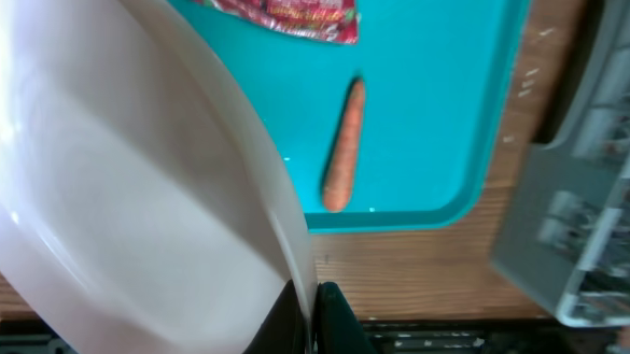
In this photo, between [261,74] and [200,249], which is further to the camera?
[261,74]

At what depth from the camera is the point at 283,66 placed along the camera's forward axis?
0.30 m

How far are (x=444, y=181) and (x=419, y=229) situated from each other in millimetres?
62

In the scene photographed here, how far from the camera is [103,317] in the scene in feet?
0.53

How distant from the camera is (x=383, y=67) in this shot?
1.061ft

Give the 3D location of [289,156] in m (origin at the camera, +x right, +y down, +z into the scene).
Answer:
(-0.025, -0.020, 0.336)

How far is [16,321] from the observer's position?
1.118ft

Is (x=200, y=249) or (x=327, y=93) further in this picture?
(x=327, y=93)

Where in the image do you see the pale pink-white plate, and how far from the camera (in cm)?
[108, 195], 13.2 cm

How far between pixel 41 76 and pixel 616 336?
760mm

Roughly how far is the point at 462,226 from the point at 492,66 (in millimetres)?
182

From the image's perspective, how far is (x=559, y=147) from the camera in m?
0.36

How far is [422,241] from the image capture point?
40.9 centimetres

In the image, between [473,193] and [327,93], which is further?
[473,193]

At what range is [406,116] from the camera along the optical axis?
0.35 metres

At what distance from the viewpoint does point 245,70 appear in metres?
0.30

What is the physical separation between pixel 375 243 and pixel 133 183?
313mm

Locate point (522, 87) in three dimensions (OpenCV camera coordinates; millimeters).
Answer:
(217, -93, 362)
